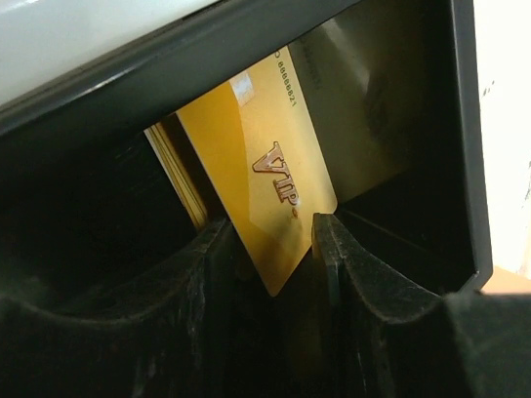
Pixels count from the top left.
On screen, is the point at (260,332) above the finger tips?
no

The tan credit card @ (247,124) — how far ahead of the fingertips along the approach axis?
13 mm

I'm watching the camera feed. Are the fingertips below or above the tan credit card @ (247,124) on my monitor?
below

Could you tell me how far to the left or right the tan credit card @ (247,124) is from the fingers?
left 8 mm

